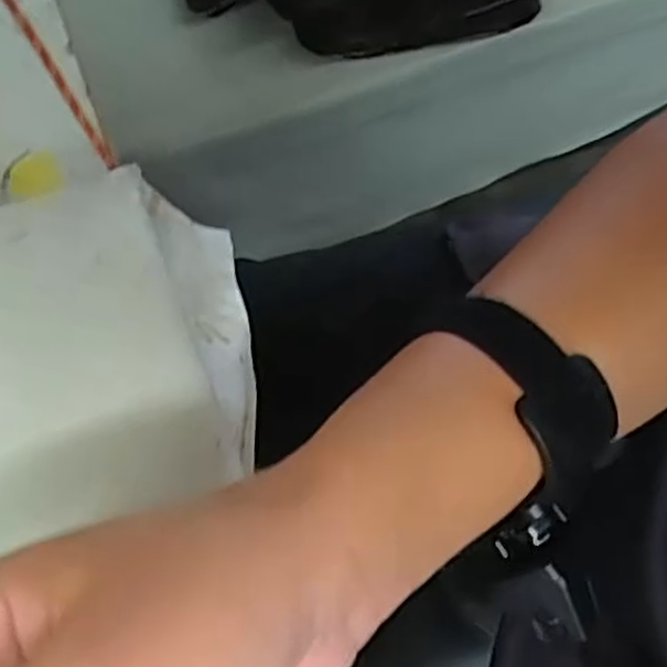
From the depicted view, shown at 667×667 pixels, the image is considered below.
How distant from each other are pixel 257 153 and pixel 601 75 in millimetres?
347

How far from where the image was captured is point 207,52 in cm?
60.3

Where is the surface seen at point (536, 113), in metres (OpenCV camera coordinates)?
(0.200, -0.217, 0.762)

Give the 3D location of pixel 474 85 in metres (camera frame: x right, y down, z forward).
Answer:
(0.123, -0.216, 0.675)

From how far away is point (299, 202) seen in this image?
72.6 centimetres

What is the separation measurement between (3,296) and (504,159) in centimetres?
63.0

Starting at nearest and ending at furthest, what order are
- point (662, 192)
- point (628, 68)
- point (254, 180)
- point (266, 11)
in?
point (662, 192) < point (266, 11) < point (254, 180) < point (628, 68)

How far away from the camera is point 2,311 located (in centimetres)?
30.9

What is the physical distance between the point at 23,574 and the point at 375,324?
279 mm

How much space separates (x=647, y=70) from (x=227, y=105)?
0.43 metres

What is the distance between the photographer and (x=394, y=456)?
0.705 ft

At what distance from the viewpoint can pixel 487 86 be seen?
2.250 ft

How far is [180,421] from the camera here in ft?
0.98

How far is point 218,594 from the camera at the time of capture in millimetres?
174

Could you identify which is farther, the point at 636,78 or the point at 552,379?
the point at 636,78

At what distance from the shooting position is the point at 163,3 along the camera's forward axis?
60.6cm

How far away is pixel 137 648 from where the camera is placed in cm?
16.3

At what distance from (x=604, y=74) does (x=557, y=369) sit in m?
0.59

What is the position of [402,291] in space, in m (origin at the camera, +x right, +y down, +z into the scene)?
(0.041, -0.025, 0.455)

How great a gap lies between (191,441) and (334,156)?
440 mm

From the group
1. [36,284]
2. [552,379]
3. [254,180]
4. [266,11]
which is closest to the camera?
[552,379]

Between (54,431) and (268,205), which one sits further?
(268,205)

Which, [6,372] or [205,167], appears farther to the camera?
[205,167]
